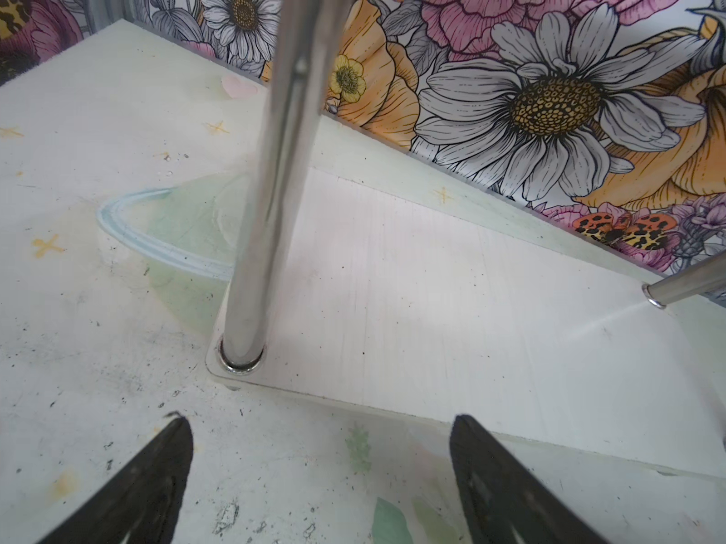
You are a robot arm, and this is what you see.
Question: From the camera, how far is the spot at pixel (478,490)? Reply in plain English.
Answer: Estimated at 88 mm.

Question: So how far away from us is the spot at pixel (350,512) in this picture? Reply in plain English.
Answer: I'd say 234 mm.

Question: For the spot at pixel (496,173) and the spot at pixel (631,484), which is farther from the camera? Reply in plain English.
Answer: The farther one is the spot at pixel (496,173).

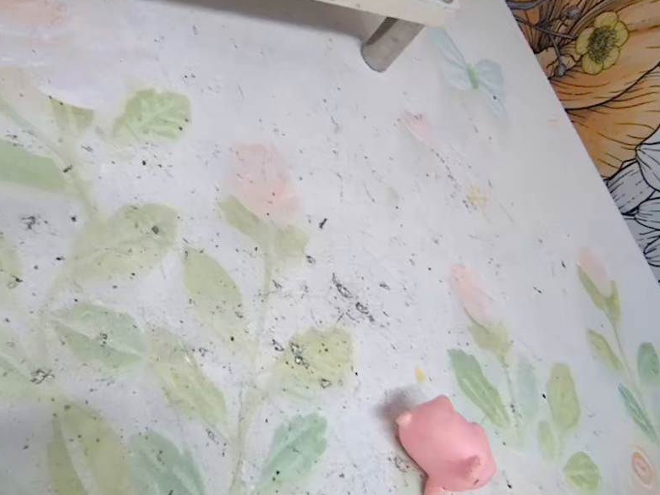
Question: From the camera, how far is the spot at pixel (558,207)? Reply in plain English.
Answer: Estimated at 527 mm.

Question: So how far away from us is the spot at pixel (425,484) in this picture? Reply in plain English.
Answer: I'd say 276 mm.

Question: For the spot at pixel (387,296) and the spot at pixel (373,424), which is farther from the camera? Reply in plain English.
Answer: The farther one is the spot at pixel (387,296).

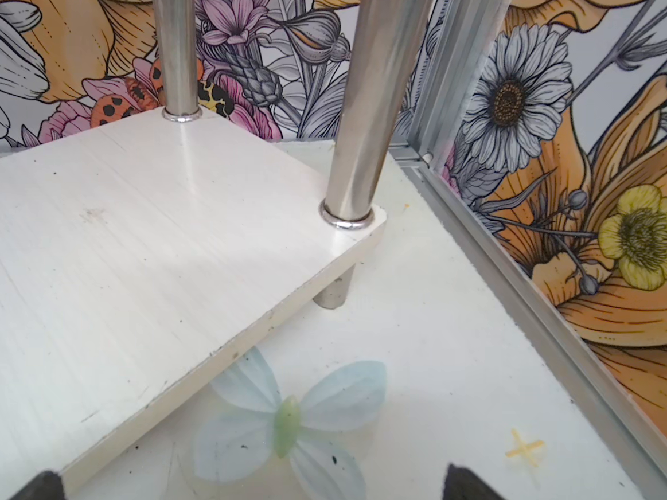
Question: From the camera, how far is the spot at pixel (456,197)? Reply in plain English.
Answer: Estimated at 484 mm.

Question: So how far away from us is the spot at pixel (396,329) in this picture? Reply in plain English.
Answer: I'd say 262 mm.

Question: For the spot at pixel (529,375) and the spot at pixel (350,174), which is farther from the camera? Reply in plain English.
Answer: The farther one is the spot at pixel (529,375).

